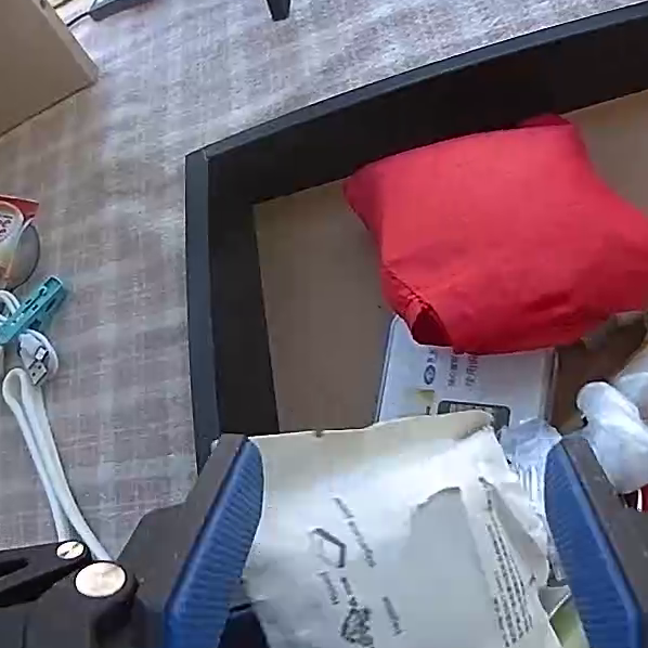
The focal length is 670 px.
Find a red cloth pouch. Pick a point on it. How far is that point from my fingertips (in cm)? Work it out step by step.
Where the fingertips would meet: at (406, 461), depth ≈ 12.9 cm
Red cloth pouch: at (504, 242), depth ≈ 23.2 cm
Ahead = object depth − fingertip depth = 23.2 − 12.9 = 10.3 cm
Right of the fingertips ≈ 3.5 cm
Down from the fingertips ≈ -4.9 cm
Straight-line distance = √(ahead² + right² + down²) = √(10.3² + 3.5² + (-4.9)²) = 11.9 cm
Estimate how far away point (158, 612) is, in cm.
7.1
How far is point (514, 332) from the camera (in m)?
0.22
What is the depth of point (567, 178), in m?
0.25
